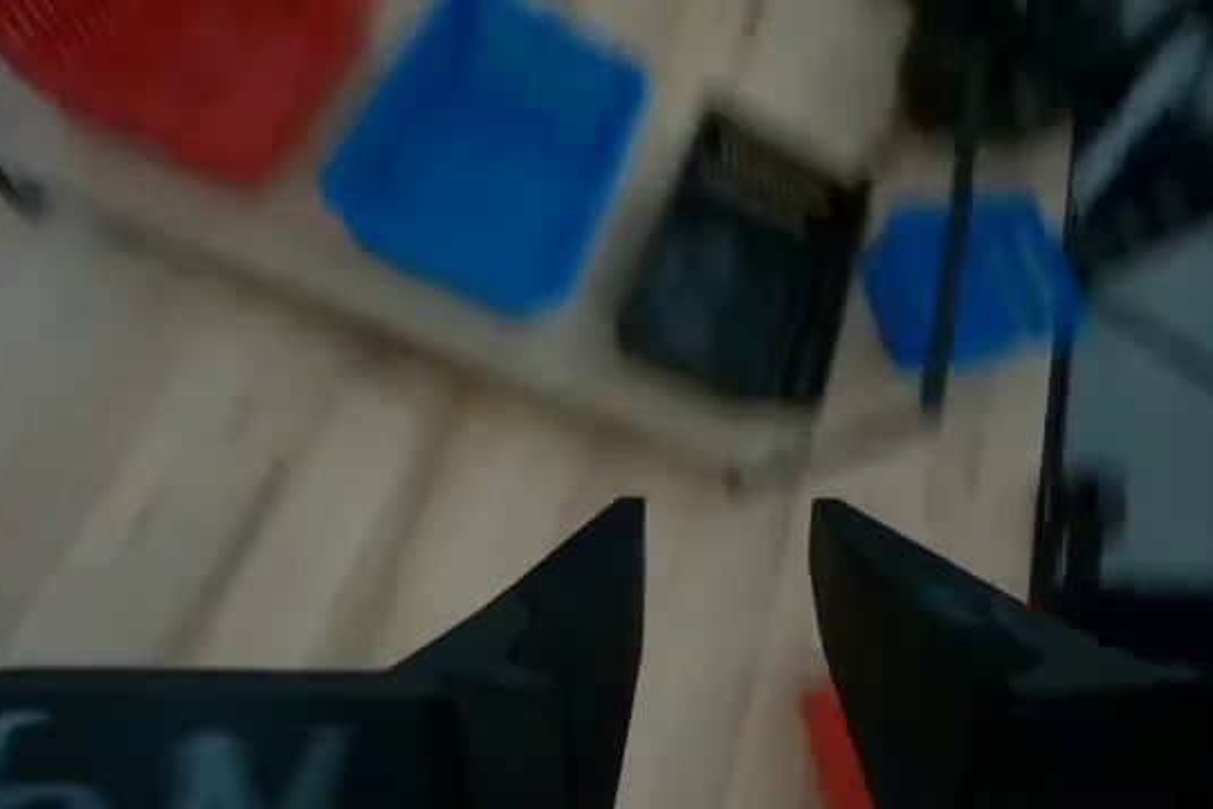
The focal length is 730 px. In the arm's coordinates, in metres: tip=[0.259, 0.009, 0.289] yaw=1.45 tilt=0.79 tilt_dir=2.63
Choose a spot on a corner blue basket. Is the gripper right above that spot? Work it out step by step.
Corner blue basket: pixel (475, 167)
Going straight down, the gripper lands at: (487, 648)
Offset right in the image ~ -0.034 m
Offset up in the image ~ 0.242 m
Image right, in the arm's axes = (cos(yaw), sin(yaw)) = (cos(1.45), sin(1.45)) = (0.121, 0.993)
Image up, in the arm's axes = (-sin(yaw), cos(yaw)) = (-0.993, 0.121)
Move = offset right * image right + offset up * image up = -0.034 * (0.121, 0.993) + 0.242 * (-0.993, 0.121) = (-0.244, -0.004) m
Goal = tip + move = (0.259, 0.009) + (-0.244, -0.004) = (0.015, 0.005) m
Distance to move = sqrt((-0.244)**2 + (-0.004)**2) = 0.244 m
Lined up (within 0.02 m)? 0.244 >= 0.02, so no
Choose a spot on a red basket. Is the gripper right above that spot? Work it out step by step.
Red basket: pixel (205, 77)
Going straight down, the gripper lands at: (487, 648)
Offset right in the image ~ -0.165 m
Offset up in the image ~ 0.258 m
Image right, in the arm's axes = (cos(yaw), sin(yaw)) = (cos(1.45), sin(1.45)) = (0.121, 0.993)
Image up, in the arm's axes = (-sin(yaw), cos(yaw)) = (-0.993, 0.121)
Move = offset right * image right + offset up * image up = -0.165 * (0.121, 0.993) + 0.258 * (-0.993, 0.121) = (-0.276, -0.133) m
Goal = tip + move = (0.259, 0.009) + (-0.276, -0.133) = (-0.017, -0.124) m
Distance to move = sqrt((-0.276)**2 + (-0.133)**2) = 0.306 m
Lined up (within 0.02 m)? 0.306 >= 0.02, so no
